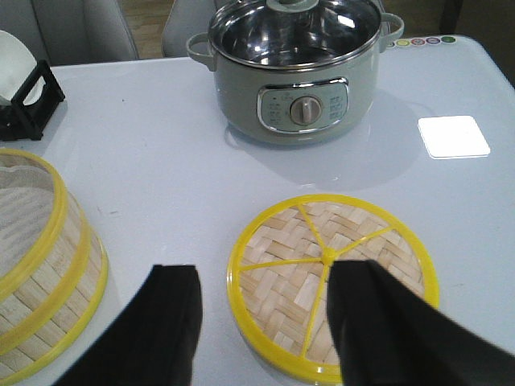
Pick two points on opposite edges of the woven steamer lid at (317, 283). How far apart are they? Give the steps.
True size ≈ 21.8 cm
Edges: (247, 340), (397, 220)
Apparent size = √((397 − 247)² + (340 − 220)²) = 192 px
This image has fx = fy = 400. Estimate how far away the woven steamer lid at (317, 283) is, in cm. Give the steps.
Depth = focal length × true size / apparent size = 400 × 21.8 / 192 = 45.4 cm
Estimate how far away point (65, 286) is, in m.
0.388
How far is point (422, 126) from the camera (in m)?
0.605
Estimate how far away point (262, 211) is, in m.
0.519
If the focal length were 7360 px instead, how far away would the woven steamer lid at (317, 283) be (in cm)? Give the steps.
Depth = focal length × true size / apparent size = 7360 × 21.8 / 192 = 835.7 cm
